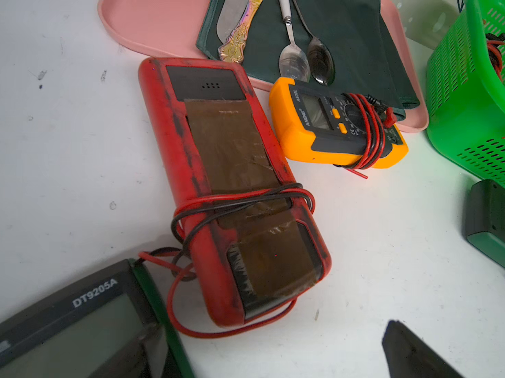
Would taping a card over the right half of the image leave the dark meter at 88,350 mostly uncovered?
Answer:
Yes
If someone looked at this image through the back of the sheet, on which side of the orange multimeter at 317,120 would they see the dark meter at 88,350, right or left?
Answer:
Right
